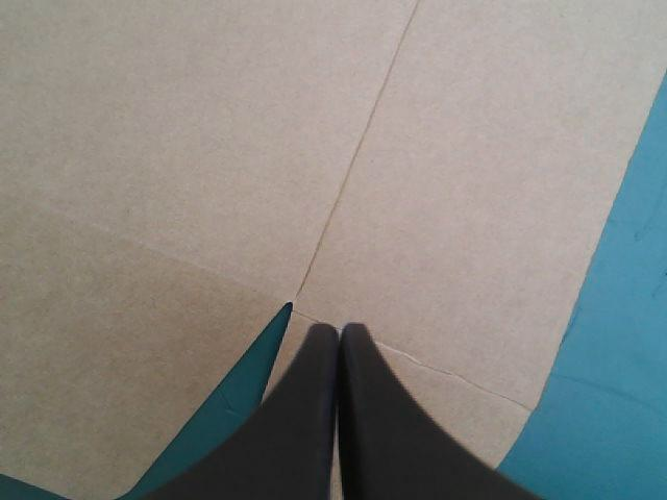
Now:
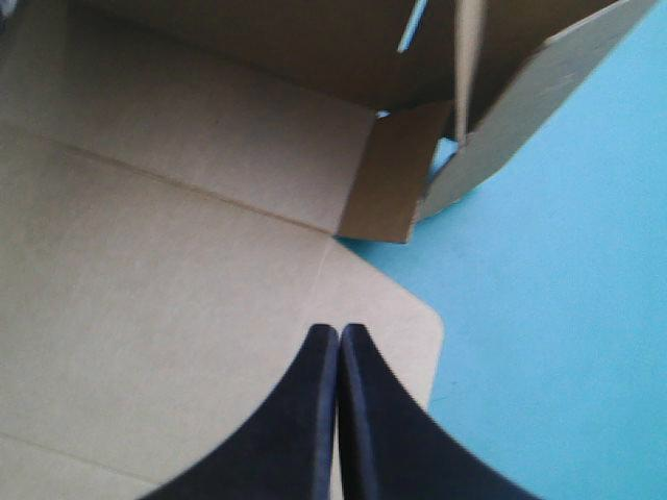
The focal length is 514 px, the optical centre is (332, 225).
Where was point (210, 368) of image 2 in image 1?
[292, 207]
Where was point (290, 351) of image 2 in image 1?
[430, 206]
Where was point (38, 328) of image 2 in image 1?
[19, 87]
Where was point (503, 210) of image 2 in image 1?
out of view
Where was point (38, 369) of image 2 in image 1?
[16, 155]
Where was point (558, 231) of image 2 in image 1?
out of view
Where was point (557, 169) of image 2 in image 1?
out of view
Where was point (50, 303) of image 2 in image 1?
[40, 48]
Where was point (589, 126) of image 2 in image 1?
out of view
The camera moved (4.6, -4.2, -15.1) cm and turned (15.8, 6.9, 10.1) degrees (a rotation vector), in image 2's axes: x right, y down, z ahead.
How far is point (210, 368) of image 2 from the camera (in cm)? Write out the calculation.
Match in image 1: (292, 207)
Lens distortion: small
With the camera's turn undone = (292, 207) rotated by (-15.8, -6.9, -10.1) degrees = (237, 365)
Shift in x = 237 - 210 = 27 px
Pixels from centre = 237 - 332 = -95 px
Depth = (focal length * move right - pixels from centre * move ahead) / shift = (514 * 4.6 - (-95) * (-15.1)) / 27 = (2364.4 - 1434.5) / 27 = 929.9 / 27 = 34.4 cm
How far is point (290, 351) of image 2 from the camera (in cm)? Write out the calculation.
Match in image 1: (430, 206)
Lens distortion: small
With the camera's turn undone = (430, 206) rotated by (-15.8, -6.9, -10.1) degrees = (376, 337)
Shift in x = 376 - 290 = 86 px
Pixels from centre = 376 - 332 = 44 px
Depth = (focal length * move right - pixels from centre * move ahead) / shift = (514 * 4.6 - 44 * (-15.1)) / 86 = (2364.4 - (-664.4)) / 86 = 3028.8 / 86 = 35.2 cm
